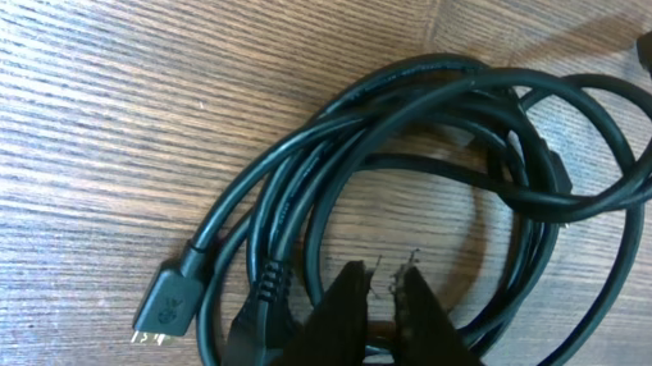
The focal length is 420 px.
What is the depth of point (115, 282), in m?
0.12
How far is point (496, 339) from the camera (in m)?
0.18
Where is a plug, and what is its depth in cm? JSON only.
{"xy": [173, 297], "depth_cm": 12.2}
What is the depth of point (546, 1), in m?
0.17
